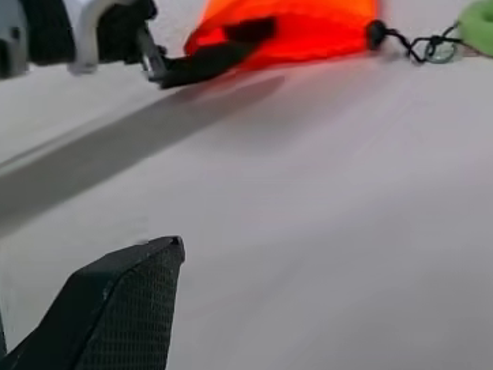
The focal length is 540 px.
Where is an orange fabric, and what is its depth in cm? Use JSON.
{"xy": [324, 8], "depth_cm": 39.5}
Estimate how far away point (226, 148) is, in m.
0.317
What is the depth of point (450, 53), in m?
0.366
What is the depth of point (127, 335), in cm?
7.2
